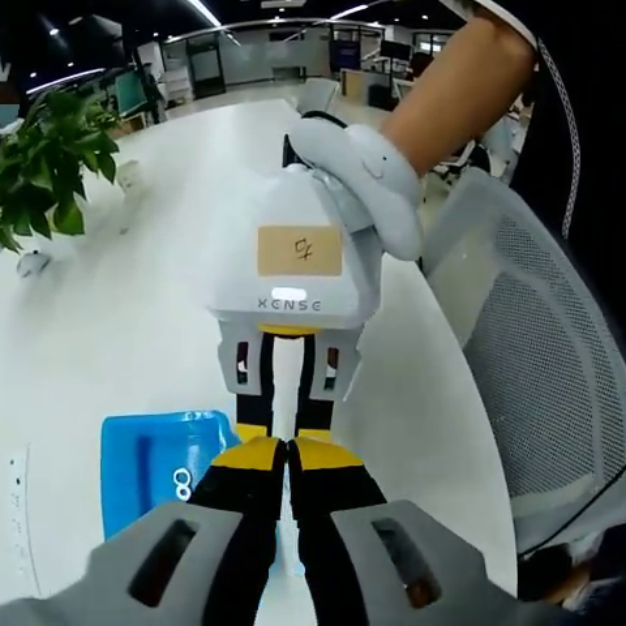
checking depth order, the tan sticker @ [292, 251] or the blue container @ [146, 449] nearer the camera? The tan sticker
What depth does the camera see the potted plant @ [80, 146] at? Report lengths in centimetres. 29.1 centimetres
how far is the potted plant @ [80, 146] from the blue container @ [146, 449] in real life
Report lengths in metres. 0.457 metres
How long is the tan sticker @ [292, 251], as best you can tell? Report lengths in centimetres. 2.5 centimetres
